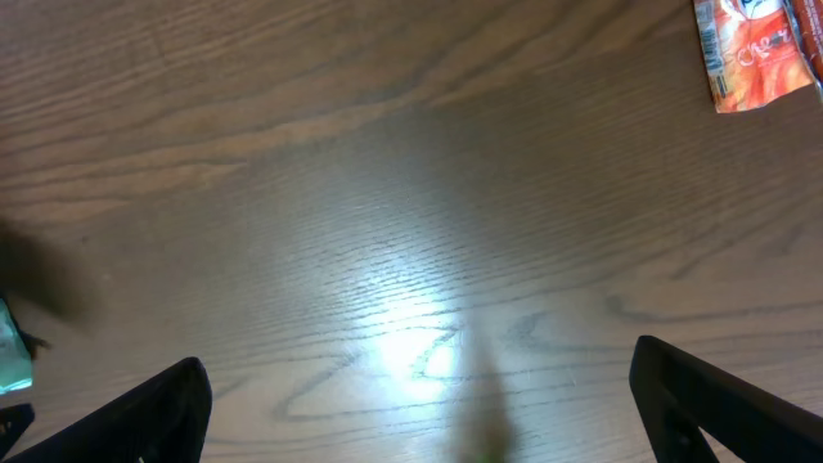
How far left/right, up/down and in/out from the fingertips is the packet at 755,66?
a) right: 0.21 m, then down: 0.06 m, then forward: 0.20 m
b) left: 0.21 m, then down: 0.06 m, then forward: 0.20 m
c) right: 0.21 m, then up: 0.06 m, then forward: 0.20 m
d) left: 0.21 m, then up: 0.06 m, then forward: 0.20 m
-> c)
